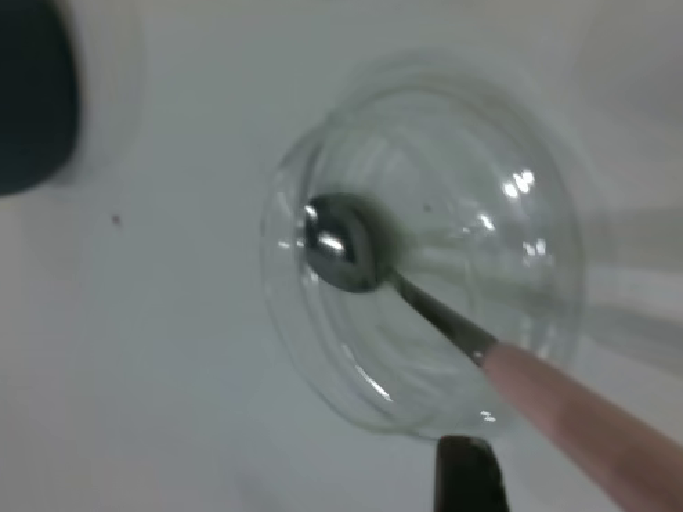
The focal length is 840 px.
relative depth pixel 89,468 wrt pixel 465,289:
20.4 cm
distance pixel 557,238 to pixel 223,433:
16.8 cm
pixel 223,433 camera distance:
31.0 cm
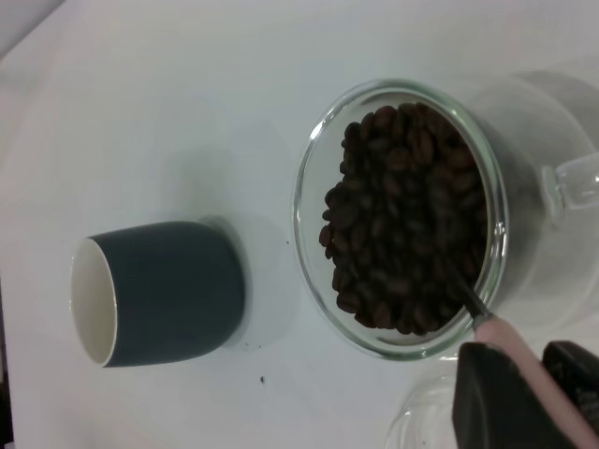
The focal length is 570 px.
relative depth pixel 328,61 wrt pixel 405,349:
11.9 cm
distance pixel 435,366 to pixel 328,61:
16.5 cm
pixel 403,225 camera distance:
19.2 cm
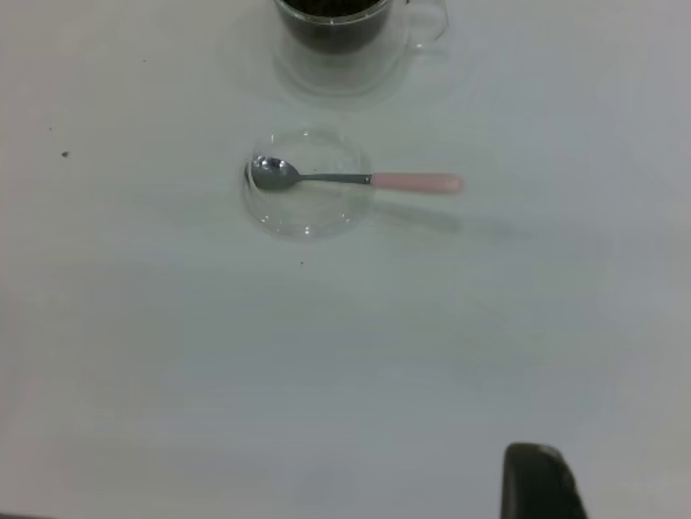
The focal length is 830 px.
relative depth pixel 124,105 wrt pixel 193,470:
12.6 cm
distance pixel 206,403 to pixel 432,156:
22.4 cm
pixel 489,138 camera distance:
57.2 cm
